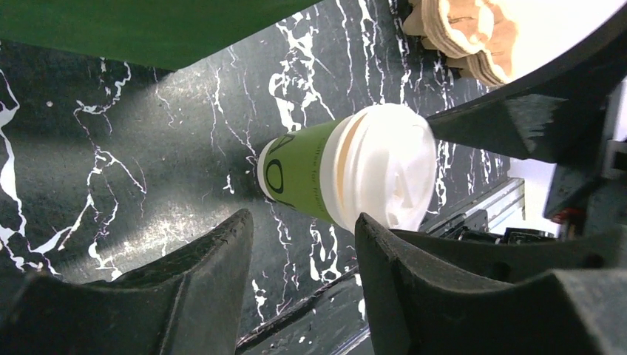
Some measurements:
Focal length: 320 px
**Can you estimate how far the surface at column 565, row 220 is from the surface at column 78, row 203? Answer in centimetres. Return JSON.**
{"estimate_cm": 27.6}

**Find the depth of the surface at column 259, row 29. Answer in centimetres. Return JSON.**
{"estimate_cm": 14.2}

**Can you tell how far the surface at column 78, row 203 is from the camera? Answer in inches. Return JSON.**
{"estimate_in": 7.7}

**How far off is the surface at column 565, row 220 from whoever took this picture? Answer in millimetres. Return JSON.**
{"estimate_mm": 160}

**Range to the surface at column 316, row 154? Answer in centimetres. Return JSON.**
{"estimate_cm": 20.0}

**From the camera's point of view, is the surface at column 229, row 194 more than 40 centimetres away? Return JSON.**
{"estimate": false}

